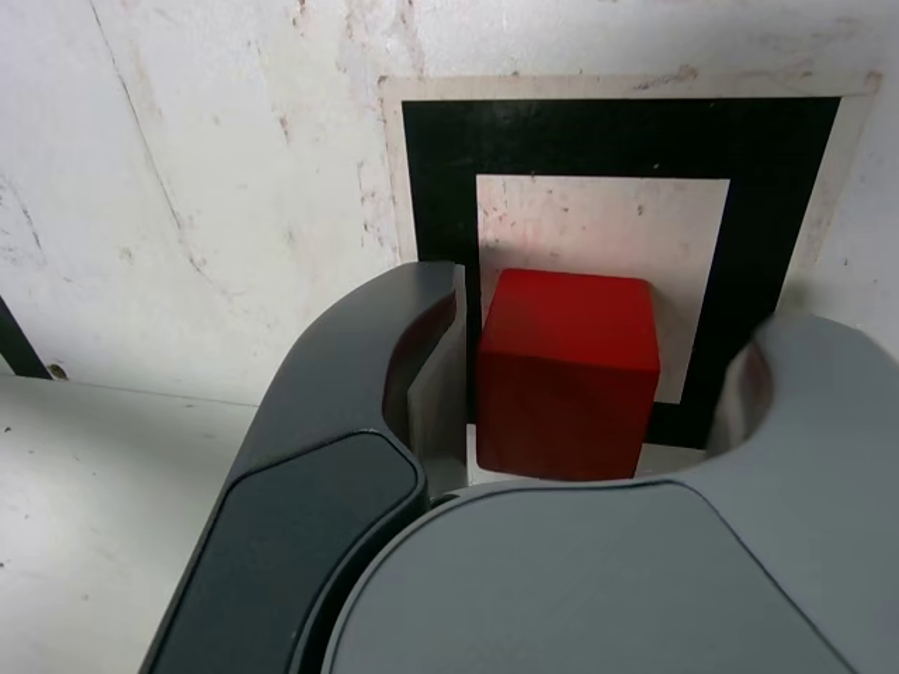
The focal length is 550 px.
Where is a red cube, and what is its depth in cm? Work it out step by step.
Position in the image: (569, 372)
Edge pixels: (477, 368), (656, 384)
Size in pixels = √((656 − 477)² + (384 − 368)²) = 180 px
Physical size ≈ 3.9 cm
Distance = focal length × physical size ÷ size in pixels = 550 × 3.9 ÷ 180 = 11.9 cm
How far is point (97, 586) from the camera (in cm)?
35.6
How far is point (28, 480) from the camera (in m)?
0.296
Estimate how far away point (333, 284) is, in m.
0.173
